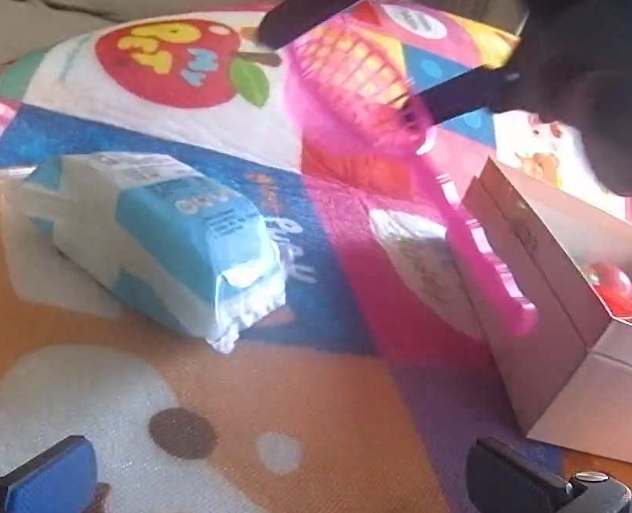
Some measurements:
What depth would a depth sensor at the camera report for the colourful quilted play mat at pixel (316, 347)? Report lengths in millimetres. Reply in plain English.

The camera is separated from the colourful quilted play mat at pixel (316, 347) by 248 mm.

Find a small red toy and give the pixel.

(613, 284)

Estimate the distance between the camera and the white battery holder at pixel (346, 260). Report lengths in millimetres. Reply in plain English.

This photo doesn't show any white battery holder.

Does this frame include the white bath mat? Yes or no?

No.

